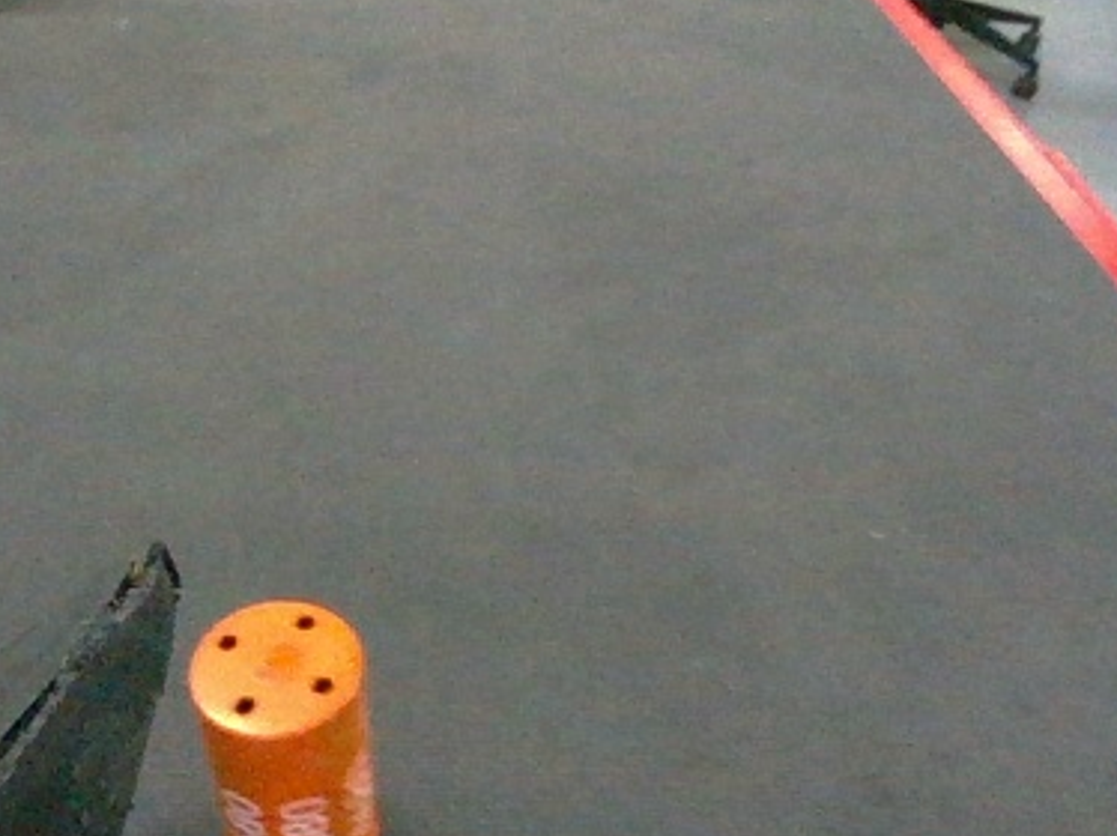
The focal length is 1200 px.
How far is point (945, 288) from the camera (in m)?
0.662
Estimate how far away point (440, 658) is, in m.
0.425
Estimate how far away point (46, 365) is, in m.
0.573
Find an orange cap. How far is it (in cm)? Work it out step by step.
Location: (282, 670)
Endpoints: (211, 759), (368, 745)
Span in the image = √((368 - 211)² + (759 - 745)²) = 158 px
True span ≈ 4.2 cm
Depth = focal length × true span / span in the image = 1200 × 4.2 / 158 = 31.9 cm
